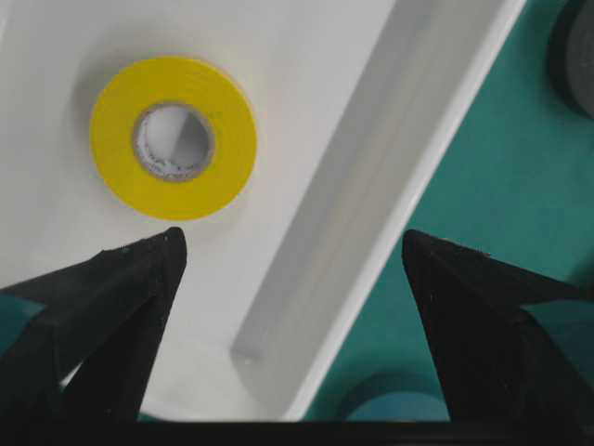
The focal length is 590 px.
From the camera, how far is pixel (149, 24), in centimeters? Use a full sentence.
Relative to the camera, pixel (149, 24) sits at a depth of 26 cm.
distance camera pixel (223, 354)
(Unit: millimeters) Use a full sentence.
Looking through the camera, pixel (223, 354) is about 313 mm away.
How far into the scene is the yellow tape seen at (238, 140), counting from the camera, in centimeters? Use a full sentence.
The distance between the lens and the yellow tape seen at (238, 140) is 26 cm.
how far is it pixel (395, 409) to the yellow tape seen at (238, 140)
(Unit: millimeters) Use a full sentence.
The distance separating pixel (395, 409) and the yellow tape seen at (238, 140) is roughly 158 mm.
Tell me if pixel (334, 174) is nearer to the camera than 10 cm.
No.
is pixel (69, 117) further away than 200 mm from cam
Yes.
